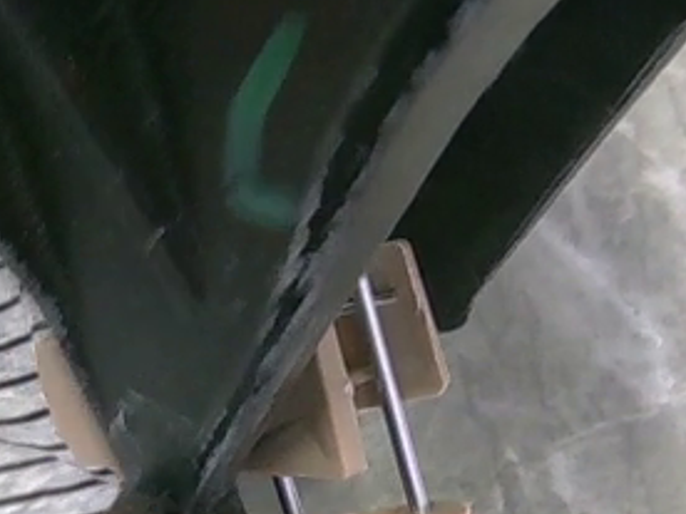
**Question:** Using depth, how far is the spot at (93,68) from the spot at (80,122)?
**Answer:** 0.5 cm

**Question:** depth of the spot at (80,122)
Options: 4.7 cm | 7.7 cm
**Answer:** 7.7 cm

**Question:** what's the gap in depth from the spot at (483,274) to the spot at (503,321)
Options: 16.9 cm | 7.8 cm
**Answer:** 7.8 cm

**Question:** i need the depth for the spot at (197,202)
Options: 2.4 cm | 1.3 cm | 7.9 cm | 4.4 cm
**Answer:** 7.9 cm

